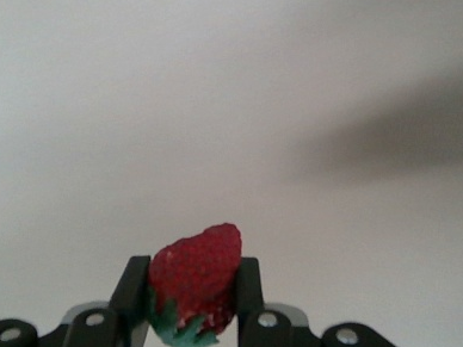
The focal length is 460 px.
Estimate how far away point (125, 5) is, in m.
0.262
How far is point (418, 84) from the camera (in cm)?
23.1
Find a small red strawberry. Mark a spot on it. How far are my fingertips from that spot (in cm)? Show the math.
Where the fingertips would meet: pixel (195, 284), depth: about 16.4 cm
Small red strawberry: pixel (193, 278), depth: about 13.2 cm
Forward = object depth - fingertip depth = 13.2 - 16.4 = -3.2 cm
Right of the fingertips: about 0.2 cm
Down from the fingertips: about -1.3 cm
Straight-line distance = sqrt(forward^2 + right^2 + down^2) = sqrt((-3.2)^2 + 0.2^2 + (-1.3)^2) = 3.5 cm
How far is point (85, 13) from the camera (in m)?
0.271
